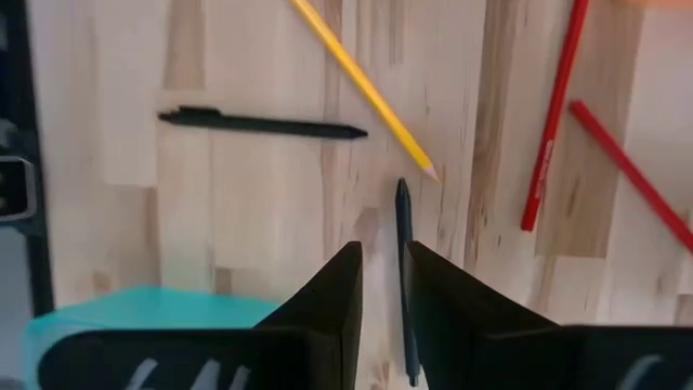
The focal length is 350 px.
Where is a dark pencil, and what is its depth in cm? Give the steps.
Location: (200, 117)
Edge pixels: (159, 113), (366, 132)
Size in the image = √((366 - 159)² + (132 - 113)²) = 208 px
Real size ≈ 14.8 cm
Depth = focal length × real size / size in the image = 350 × 14.8 / 208 = 24.9 cm
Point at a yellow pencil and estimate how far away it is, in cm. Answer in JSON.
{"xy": [409, 147], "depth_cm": 22.5}
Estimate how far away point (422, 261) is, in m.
0.09
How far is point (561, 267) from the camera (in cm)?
22.8
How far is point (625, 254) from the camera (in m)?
0.22
